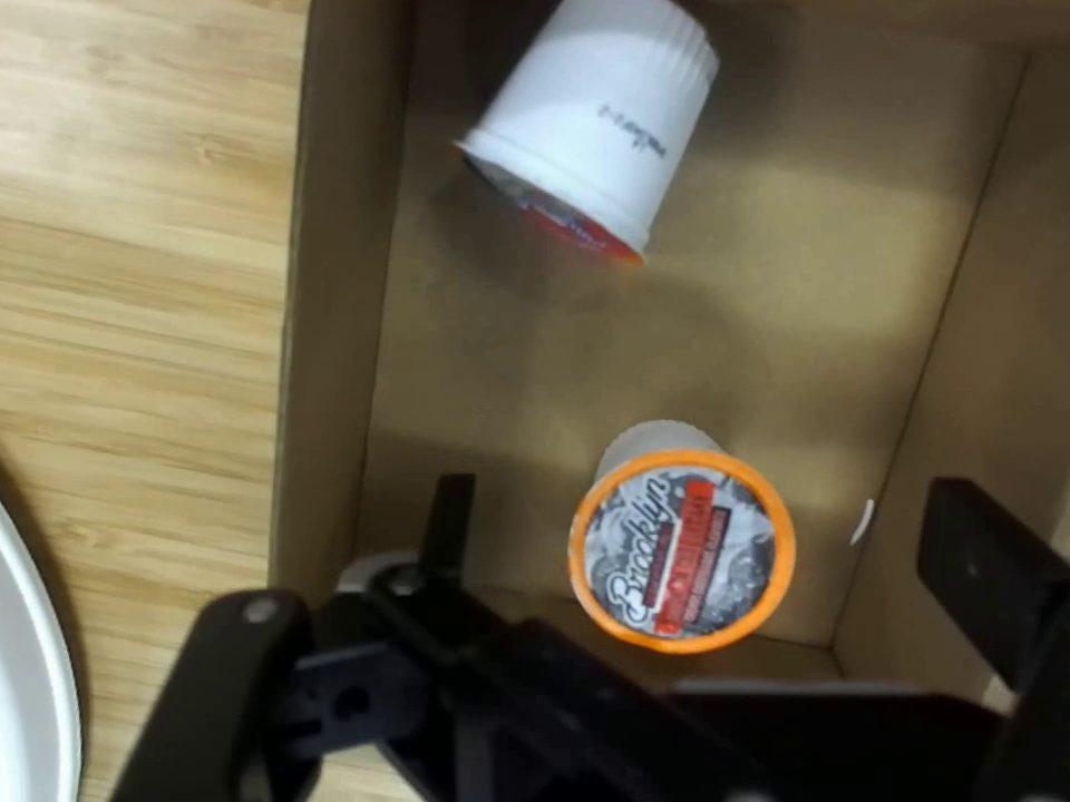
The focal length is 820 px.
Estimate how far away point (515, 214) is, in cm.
20.7
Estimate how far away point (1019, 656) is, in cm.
12.9
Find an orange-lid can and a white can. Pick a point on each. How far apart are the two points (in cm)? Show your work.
Orange-lid can: pixel (683, 536), depth: about 18.1 cm
White can: pixel (575, 143), depth: about 15.4 cm
Gap in the image plane: about 8.2 cm
Depth gap = 18.1 - 15.4 = 2.7 cm
Straight-line distance = sqrt(gap in the image plane^2 + depth gap^2) = sqrt(8.2^2 + 2.7^2) = 8.6 cm
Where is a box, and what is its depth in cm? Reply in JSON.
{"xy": [946, 293], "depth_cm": 20.8}
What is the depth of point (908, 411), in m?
0.218
